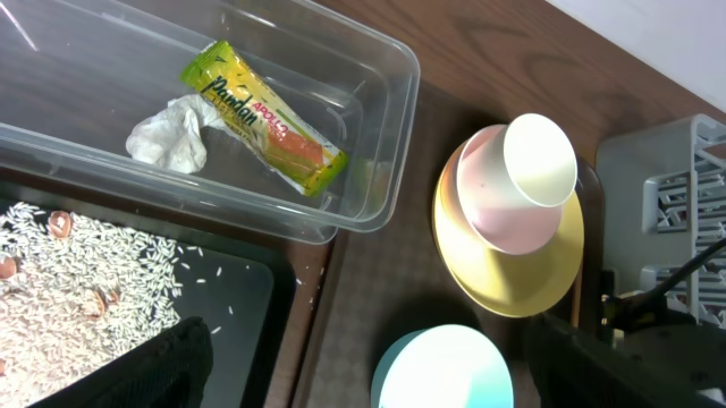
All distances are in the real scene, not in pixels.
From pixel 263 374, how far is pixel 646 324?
274 millimetres

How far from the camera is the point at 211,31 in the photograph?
11.45 inches

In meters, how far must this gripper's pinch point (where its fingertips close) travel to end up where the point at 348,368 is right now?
0.230

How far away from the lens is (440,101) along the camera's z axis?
37.9cm

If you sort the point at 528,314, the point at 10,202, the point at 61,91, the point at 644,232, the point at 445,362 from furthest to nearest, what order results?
the point at 644,232 > the point at 528,314 > the point at 445,362 > the point at 61,91 > the point at 10,202

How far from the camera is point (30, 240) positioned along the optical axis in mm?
240

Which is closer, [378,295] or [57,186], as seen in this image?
[57,186]

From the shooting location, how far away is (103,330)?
0.805 ft

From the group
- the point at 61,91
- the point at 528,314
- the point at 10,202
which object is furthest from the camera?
the point at 528,314

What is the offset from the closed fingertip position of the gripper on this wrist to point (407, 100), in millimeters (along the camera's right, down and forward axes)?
(28, -102, 147)

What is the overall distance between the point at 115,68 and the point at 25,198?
111mm

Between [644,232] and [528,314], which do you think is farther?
[644,232]

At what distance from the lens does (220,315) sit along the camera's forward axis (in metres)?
0.274

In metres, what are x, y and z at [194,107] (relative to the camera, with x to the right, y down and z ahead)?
(-0.124, -0.071, 0.265)

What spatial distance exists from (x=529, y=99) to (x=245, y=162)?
1.072 feet

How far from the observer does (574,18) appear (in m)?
0.478

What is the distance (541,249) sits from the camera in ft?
1.264

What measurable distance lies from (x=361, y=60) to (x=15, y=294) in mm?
276

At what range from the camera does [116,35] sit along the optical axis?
0.280 metres

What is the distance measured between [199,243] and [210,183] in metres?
0.105

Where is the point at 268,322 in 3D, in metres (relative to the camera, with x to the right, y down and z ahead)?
(-0.076, 0.091, 0.284)

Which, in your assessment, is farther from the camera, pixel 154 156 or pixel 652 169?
pixel 652 169

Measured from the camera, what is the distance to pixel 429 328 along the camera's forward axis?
33.0cm

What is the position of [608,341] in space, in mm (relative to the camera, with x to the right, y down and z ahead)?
(246, 139, 371)

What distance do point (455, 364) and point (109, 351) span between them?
0.875ft

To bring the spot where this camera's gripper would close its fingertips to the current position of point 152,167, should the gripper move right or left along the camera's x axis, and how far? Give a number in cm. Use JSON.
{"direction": "left", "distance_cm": 10.7}

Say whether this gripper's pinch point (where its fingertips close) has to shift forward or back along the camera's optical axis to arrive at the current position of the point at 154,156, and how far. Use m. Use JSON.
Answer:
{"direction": "forward", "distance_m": 0.147}
